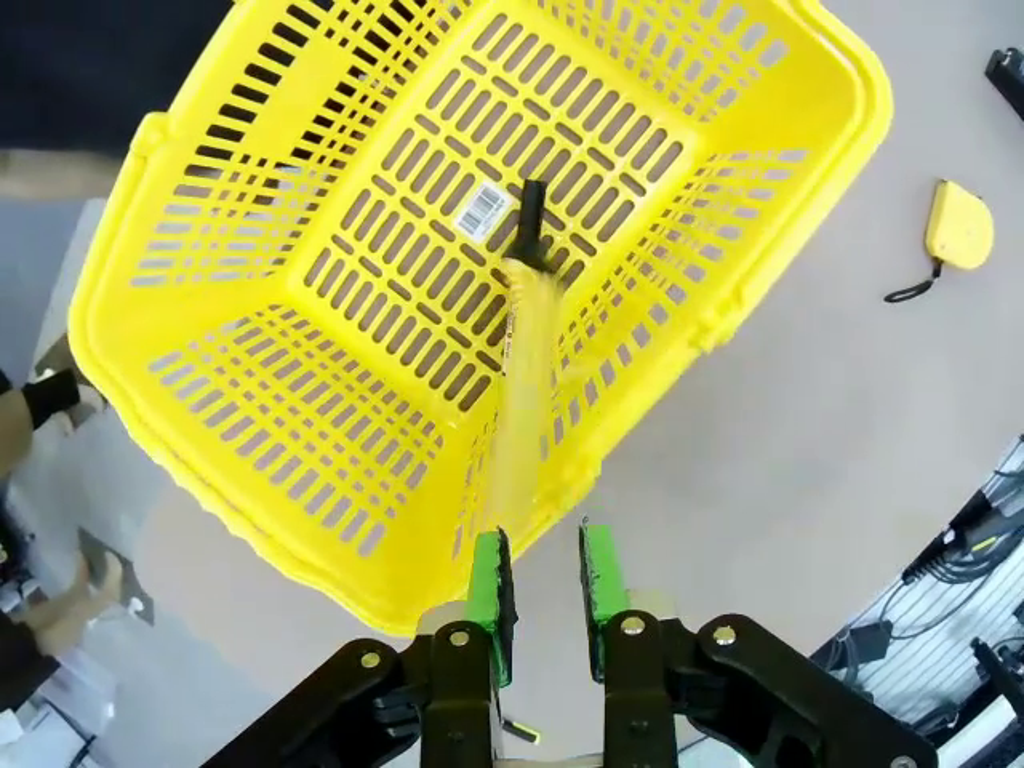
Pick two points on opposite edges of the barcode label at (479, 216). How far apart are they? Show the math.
True size ≈ 4.0 cm
Edge pixels: (465, 235), (500, 189)
Size in the image = √((500 - 465)² + (235 - 189)²) = 58 px
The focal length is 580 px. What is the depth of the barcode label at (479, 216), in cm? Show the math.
Depth = focal length × true size / size in the image = 580 × 4.0 / 58 = 40.0 cm
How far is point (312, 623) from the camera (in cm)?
52.5
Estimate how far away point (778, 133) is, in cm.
24.4
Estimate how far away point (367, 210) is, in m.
0.396
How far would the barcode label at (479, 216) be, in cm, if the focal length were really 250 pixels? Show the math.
Depth = focal length × true size / size in the image = 250 × 4.0 / 58 = 17.2 cm
